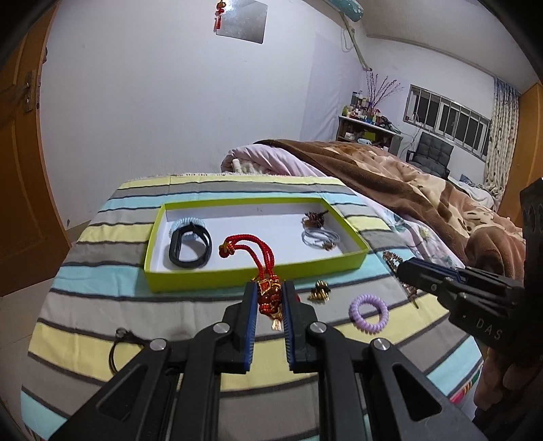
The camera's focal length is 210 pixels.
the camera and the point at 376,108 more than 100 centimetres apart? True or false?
True.
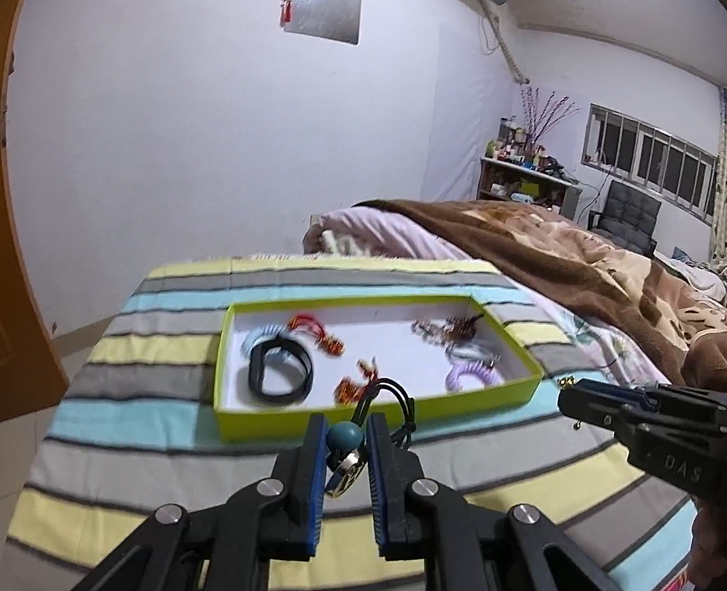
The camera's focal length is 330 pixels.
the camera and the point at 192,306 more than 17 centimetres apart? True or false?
True.
